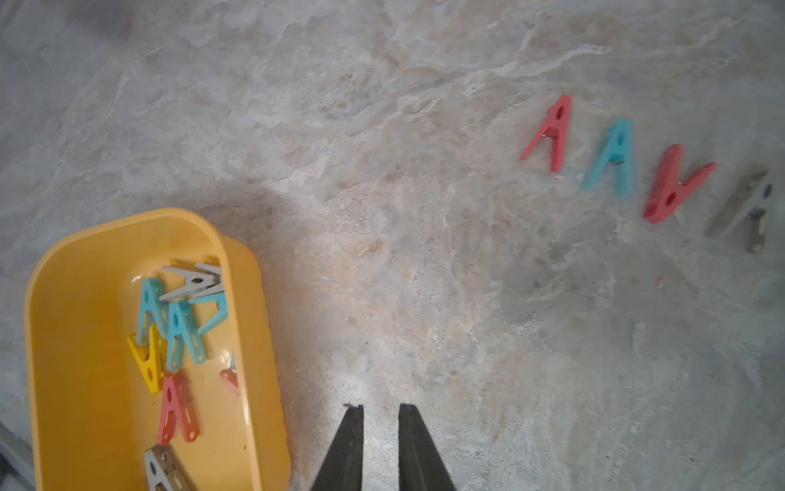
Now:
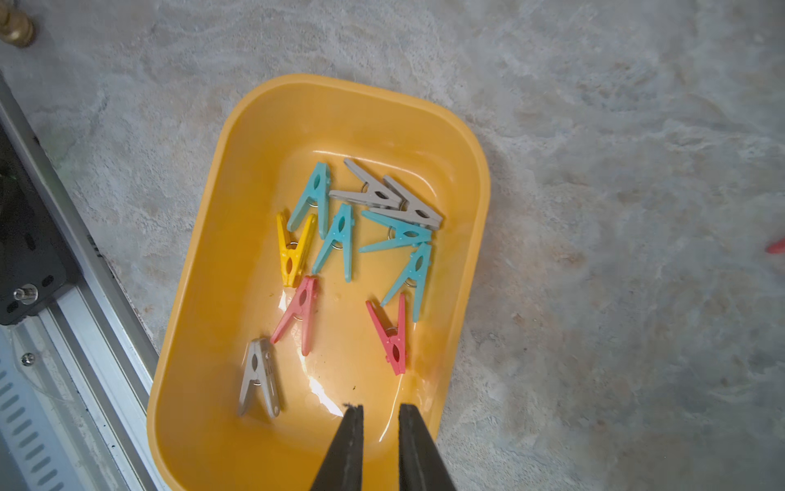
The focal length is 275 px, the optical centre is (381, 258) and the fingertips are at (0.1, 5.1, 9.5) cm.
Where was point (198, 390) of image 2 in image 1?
out of view
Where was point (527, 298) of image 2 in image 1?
[351, 299]
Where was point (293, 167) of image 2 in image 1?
[128, 292]
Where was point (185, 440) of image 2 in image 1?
out of view
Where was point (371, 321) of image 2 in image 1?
[229, 388]
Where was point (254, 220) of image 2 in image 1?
[110, 352]
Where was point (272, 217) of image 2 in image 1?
[125, 341]
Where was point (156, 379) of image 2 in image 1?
out of view
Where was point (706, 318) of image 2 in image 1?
[498, 239]
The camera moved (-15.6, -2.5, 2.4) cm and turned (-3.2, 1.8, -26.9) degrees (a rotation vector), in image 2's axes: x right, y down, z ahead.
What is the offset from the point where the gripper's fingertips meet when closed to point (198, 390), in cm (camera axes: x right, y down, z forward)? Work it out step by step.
Same point in image 1: out of view, so can't triangulate
Depth by eye ≈ 18.3 cm
Right of the camera ≈ -12.1 cm
Down from the camera ≈ 8.1 cm
From the fingertips = (right, down, depth) - fingertips = (-12.1, 8.1, 18.3) - (0.1, 5.1, 9.5) = (-12.2, 3.0, 8.8) cm
Between the fingers? no
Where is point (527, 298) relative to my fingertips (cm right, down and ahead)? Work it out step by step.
Same point in image 1: (351, 299)
Lens distortion: small
Without the rotation = (351, 299) rotated by (3.2, -1.8, 26.9) degrees = (331, 264)
Parallax in x = 331 - 527 = -196 px
Pixels from centre = 331 - 381 = -50 px
Depth = (focal length * move right - pixels from centre * move ahead) / parallax = (275 * (-15.6) - (-50) * 2.4) / (-196) = (-4290 - (-120)) / (-196) = -4170 / (-196) = 21.3 cm
Right of the camera ≈ 11.3 cm
Down from the camera ≈ 2.8 cm
From the fingertips = (right, down, depth) - fingertips = (11.3, 2.8, 21.3) - (0.1, 5.1, 9.5) = (11.2, -2.3, 11.8) cm
Between the fingers? no
